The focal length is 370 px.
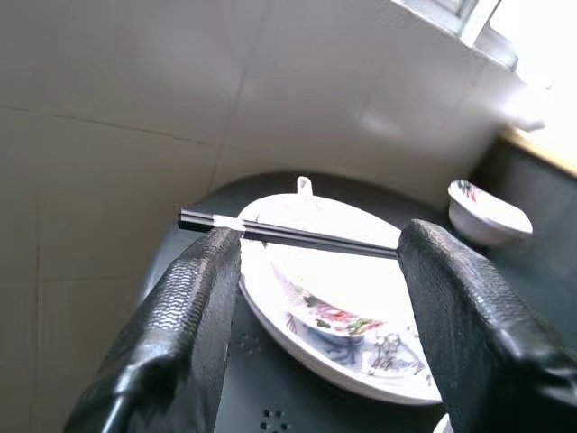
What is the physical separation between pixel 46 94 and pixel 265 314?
1.086ft

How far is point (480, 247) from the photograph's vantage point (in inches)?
22.72

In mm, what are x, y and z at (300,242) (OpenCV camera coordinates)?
(9, 23, 280)

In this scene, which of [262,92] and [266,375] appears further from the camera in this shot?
[262,92]

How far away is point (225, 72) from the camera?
0.43 m

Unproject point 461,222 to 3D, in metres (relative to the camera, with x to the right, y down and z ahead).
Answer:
(0.269, 0.016, 0.567)

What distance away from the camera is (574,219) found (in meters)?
0.62

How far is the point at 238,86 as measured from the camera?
0.45 metres

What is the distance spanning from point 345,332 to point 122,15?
362 mm

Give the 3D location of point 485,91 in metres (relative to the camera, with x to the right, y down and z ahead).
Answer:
(0.345, -0.211, 0.637)

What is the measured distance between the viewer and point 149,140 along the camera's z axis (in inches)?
17.38

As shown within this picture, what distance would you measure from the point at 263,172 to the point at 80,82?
25.1 cm

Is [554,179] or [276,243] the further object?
[554,179]

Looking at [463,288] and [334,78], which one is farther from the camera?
[334,78]

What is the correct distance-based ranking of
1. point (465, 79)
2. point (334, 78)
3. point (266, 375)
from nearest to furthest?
point (266, 375), point (334, 78), point (465, 79)

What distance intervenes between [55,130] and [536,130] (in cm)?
87.4

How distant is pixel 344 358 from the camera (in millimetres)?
234

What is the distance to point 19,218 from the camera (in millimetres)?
432

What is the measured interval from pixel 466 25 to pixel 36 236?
744mm

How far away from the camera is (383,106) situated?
0.56 metres

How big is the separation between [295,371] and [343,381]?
0.129 feet

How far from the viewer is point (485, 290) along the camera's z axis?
65 millimetres

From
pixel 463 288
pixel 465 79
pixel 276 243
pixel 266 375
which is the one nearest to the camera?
pixel 463 288
